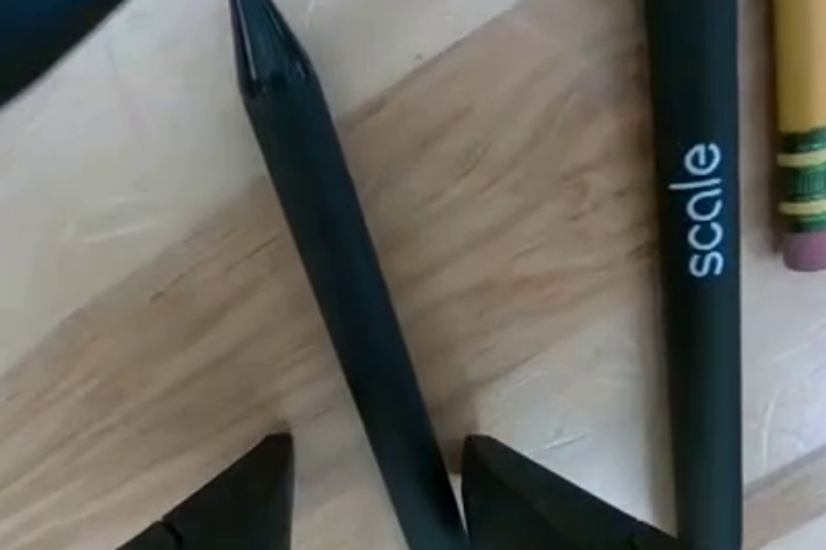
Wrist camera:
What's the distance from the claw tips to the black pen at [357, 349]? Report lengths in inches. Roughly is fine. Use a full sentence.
The straight-line distance between the gripper tips and the black pen at [357, 349] is 1 in.
